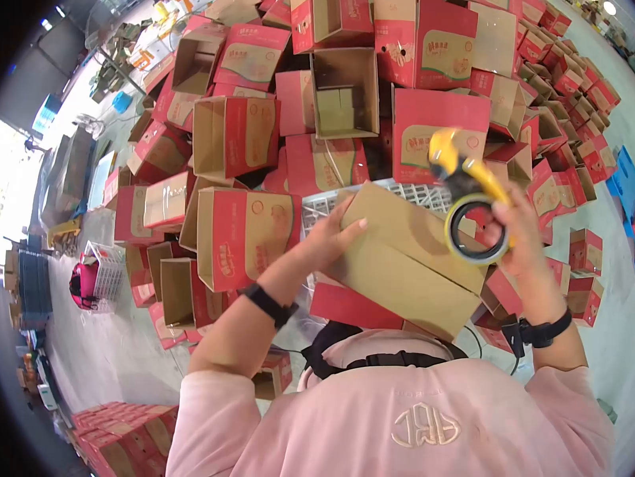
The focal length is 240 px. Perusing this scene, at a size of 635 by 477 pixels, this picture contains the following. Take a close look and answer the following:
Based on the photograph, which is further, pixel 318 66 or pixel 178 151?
pixel 178 151

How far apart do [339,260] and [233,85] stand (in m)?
0.892

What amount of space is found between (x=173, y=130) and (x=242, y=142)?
55.4 cm

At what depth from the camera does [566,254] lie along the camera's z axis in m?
1.052

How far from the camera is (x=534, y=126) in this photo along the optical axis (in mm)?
697

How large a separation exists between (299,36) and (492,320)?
1.571m

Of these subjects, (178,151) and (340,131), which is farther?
(178,151)

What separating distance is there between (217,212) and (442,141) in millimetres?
507

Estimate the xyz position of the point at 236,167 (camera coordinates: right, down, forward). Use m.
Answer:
(-0.263, -0.226, 0.728)

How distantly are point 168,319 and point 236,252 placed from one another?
519 mm

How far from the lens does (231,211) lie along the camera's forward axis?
0.592m

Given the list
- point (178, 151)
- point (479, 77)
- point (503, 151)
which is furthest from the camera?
point (178, 151)

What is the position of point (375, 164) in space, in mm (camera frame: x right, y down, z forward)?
(261, -343, 1065)

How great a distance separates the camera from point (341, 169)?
80.0 cm

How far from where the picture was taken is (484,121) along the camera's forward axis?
18.67 inches

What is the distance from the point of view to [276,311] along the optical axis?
322 mm

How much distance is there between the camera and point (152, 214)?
81.8 centimetres

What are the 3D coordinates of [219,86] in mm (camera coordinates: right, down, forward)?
(-435, -639, 831)

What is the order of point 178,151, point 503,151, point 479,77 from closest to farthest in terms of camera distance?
point 479,77 < point 503,151 < point 178,151

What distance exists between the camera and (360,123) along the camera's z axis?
2.869 ft

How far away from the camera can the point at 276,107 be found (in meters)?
0.804

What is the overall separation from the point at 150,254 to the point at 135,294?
60.9 cm
